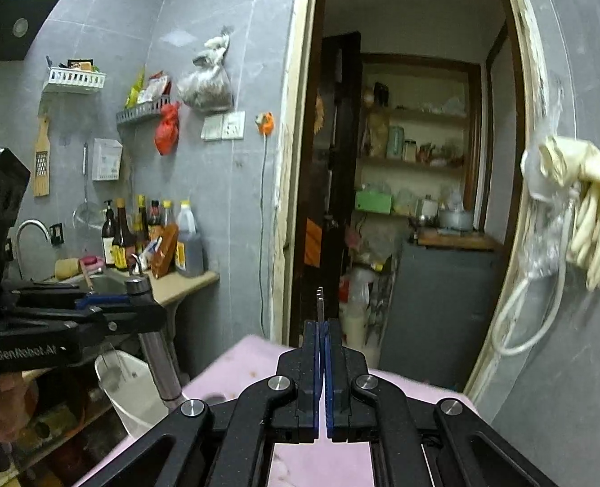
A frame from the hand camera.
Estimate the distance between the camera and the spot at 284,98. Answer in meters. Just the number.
0.736
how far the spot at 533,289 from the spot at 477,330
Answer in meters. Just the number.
0.515
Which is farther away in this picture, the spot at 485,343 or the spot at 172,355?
spot at 172,355
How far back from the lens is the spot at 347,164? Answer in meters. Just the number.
1.608
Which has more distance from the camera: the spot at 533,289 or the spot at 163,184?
spot at 163,184
